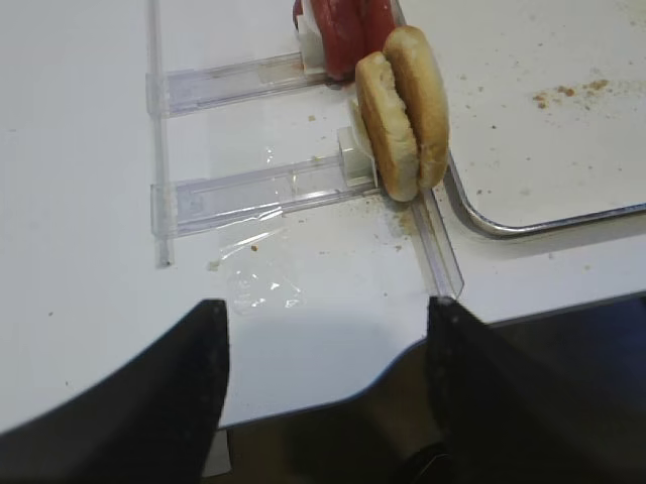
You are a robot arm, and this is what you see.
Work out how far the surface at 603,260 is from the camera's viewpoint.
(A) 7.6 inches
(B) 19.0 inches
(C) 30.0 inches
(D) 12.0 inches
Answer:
D
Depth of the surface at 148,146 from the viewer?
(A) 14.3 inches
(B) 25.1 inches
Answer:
A
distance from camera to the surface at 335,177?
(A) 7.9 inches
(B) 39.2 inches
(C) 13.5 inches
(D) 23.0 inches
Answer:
C
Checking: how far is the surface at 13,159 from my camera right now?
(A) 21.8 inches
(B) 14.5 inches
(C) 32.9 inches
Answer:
B
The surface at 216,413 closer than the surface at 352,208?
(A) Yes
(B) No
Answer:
A
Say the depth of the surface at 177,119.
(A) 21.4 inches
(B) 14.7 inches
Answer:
B
